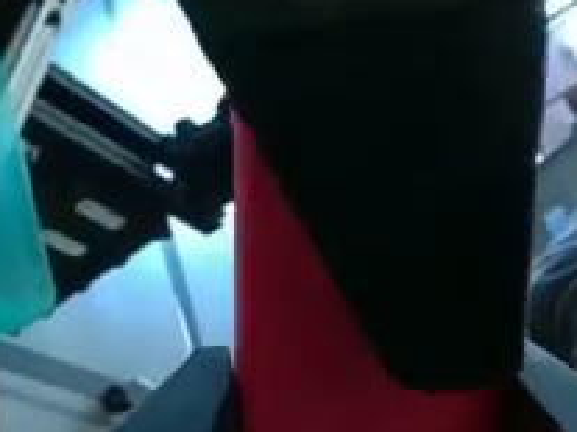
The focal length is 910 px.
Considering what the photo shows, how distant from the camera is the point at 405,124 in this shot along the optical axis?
0.243ft

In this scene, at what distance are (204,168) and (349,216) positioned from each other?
0.660 m

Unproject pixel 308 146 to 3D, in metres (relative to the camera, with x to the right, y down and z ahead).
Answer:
(0.002, -0.006, 0.075)

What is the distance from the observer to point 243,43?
0.235 ft

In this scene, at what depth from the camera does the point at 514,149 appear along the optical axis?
74 millimetres

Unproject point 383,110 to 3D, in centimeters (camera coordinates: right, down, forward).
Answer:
(0.8, -0.9, 7.4)

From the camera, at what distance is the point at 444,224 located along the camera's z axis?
0.252 feet

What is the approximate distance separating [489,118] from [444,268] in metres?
0.014

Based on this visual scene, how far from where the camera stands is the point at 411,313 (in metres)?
0.081

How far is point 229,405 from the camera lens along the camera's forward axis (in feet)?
0.302

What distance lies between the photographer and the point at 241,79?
73mm

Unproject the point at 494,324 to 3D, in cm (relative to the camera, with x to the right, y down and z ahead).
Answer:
(1.8, 1.0, 8.1)

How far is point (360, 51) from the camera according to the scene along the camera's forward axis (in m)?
0.072

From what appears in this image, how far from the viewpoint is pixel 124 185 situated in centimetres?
68.9

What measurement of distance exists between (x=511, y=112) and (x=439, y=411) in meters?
0.035

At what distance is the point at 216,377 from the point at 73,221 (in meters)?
0.612
